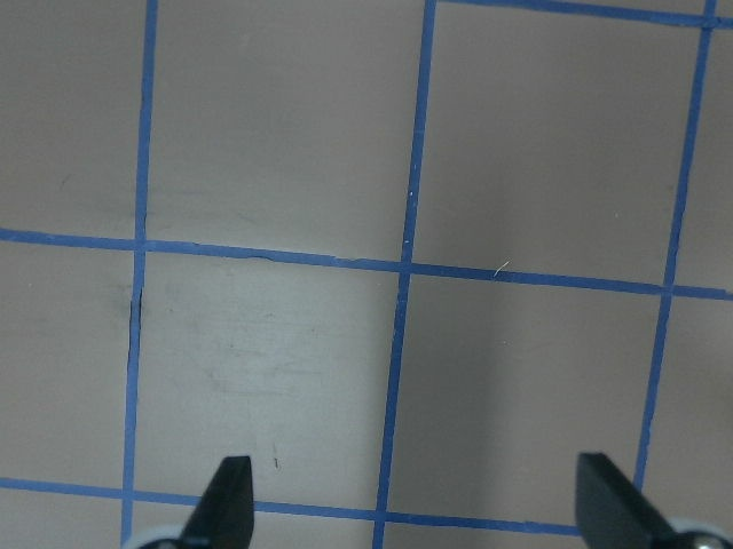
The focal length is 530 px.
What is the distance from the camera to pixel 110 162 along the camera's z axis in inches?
18.63

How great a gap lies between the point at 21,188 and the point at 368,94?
0.323m

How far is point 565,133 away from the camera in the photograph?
47.3cm

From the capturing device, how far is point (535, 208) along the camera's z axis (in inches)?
18.86

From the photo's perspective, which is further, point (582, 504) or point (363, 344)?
point (363, 344)

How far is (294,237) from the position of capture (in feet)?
1.578

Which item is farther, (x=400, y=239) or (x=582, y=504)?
(x=400, y=239)

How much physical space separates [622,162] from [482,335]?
0.655 feet

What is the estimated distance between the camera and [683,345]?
1.613 ft

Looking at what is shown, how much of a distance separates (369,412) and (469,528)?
0.493ft

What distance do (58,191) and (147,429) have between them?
0.233 metres

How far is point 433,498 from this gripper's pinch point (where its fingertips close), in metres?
0.381

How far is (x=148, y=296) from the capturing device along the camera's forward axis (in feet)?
1.592

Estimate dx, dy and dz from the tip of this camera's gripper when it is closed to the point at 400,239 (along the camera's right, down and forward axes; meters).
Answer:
(0.014, -0.089, 0.321)

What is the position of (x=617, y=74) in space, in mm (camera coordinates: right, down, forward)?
(218, -176, 468)

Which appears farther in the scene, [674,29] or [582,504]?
[674,29]

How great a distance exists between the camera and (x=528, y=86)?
18.45 inches

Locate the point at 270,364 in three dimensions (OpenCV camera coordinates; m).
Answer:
(-0.093, 0.084, 0.492)

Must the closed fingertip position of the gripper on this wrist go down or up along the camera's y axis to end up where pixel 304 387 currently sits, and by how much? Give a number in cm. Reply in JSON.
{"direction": "down", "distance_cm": 4.8}

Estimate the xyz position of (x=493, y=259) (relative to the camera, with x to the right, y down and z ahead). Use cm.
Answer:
(11.1, -1.3, 48.3)

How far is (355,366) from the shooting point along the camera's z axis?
0.492m

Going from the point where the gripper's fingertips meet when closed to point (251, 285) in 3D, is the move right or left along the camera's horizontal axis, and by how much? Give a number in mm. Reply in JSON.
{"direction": "left", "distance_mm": 122}

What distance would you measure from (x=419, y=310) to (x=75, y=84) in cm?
36.7

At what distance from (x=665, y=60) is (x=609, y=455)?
0.366m

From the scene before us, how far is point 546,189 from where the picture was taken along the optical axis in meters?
0.477
